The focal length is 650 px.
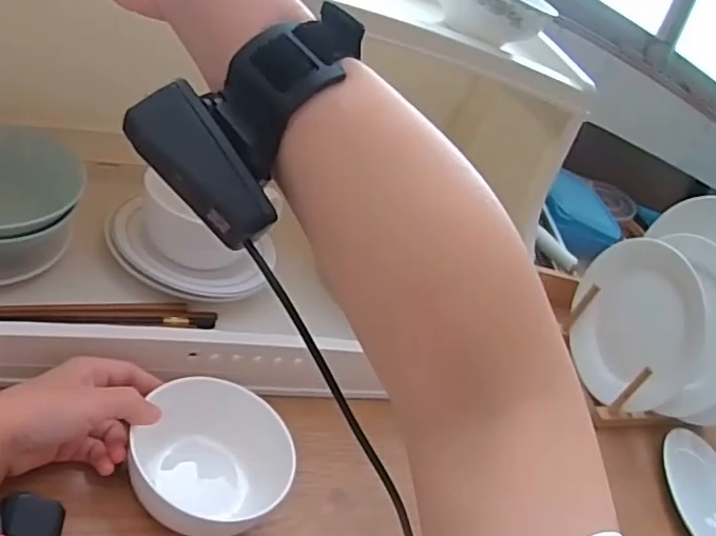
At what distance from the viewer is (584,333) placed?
2.325 ft

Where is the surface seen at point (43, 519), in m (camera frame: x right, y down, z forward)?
(-0.157, 0.129, 0.286)

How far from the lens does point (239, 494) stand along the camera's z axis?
0.389 m

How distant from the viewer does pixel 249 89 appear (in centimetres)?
24.9

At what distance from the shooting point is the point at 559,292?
765 mm

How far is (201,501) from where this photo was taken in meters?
0.373

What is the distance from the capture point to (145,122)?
0.245 metres

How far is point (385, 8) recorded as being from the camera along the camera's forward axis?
51.7cm

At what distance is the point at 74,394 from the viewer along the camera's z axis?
1.018 feet

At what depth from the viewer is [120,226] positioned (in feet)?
1.662
